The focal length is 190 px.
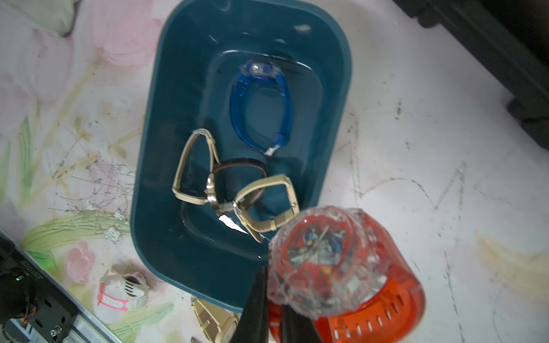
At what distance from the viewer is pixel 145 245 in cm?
19.3

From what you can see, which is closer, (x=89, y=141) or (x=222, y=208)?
(x=222, y=208)

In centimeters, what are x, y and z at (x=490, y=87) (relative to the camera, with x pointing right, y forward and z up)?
(20.1, 17.6, 6.9)

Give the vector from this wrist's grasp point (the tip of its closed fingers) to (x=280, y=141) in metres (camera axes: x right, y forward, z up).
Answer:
(0.008, 0.098, 0.076)

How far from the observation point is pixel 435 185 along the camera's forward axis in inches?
7.55

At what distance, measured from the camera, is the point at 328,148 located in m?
0.145

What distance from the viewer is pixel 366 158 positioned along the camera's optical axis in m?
0.202

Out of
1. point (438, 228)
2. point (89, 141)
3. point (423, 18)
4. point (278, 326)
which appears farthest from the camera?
point (89, 141)

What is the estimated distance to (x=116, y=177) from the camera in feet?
0.873

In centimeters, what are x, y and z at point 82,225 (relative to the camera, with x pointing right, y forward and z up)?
(-27.9, 28.4, -7.9)

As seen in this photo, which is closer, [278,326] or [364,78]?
[278,326]

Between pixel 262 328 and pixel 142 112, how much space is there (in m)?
0.278

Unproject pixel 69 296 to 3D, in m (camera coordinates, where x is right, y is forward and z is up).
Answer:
(-0.316, 0.300, -0.188)

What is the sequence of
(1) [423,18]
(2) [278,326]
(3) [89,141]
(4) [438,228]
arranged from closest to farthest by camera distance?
1. (2) [278,326]
2. (1) [423,18]
3. (4) [438,228]
4. (3) [89,141]

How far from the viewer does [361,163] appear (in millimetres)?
204

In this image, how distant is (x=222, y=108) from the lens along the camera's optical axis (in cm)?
22.5

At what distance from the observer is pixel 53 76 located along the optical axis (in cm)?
27.2

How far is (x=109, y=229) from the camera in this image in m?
0.276

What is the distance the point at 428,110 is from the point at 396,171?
0.061 m

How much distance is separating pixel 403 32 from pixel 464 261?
0.220 metres

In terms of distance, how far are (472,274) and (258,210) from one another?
0.225 metres

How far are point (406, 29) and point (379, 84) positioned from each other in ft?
0.171

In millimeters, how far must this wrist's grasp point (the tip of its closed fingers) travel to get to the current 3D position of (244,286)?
113

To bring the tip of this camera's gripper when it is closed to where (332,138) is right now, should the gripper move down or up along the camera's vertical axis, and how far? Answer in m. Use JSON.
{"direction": "up", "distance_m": 0.071}

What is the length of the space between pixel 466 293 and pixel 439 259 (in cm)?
4.0

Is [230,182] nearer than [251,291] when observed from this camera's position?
No

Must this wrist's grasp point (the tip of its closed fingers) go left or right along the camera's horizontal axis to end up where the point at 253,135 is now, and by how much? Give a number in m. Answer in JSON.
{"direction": "left", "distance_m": 0.022}
